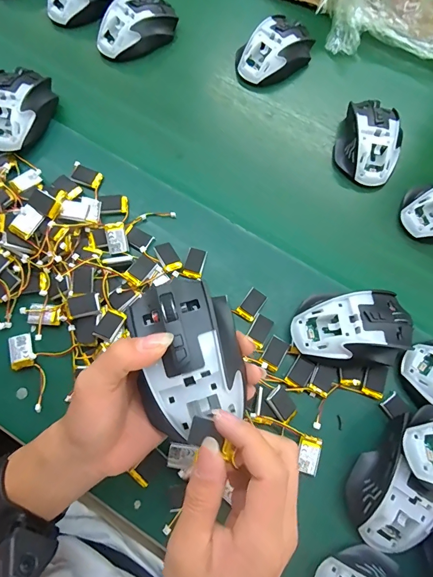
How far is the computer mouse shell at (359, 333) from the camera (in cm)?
34.0
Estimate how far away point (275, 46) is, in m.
0.446
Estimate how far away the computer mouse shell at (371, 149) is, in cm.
42.4
